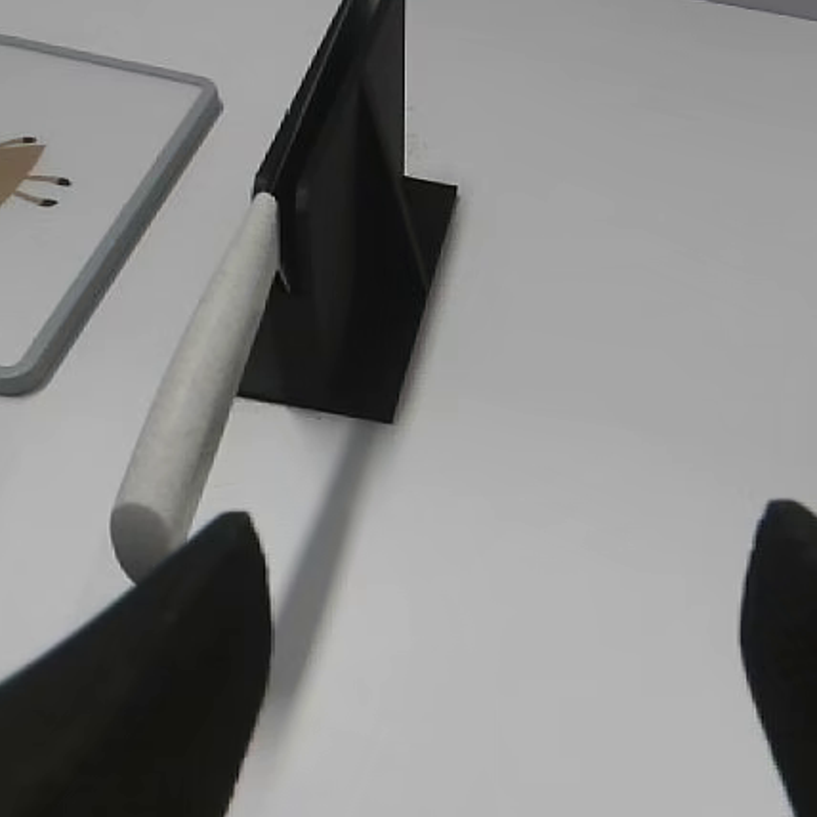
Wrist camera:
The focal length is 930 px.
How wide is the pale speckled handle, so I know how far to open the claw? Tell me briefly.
The pale speckled handle measures 0.021m across.

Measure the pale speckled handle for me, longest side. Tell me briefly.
At its longest, the pale speckled handle measures roughly 0.134m.

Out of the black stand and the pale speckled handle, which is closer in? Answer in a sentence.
Comparing how far the black stand and the pale speckled handle are from the camera, the nearer is the pale speckled handle.

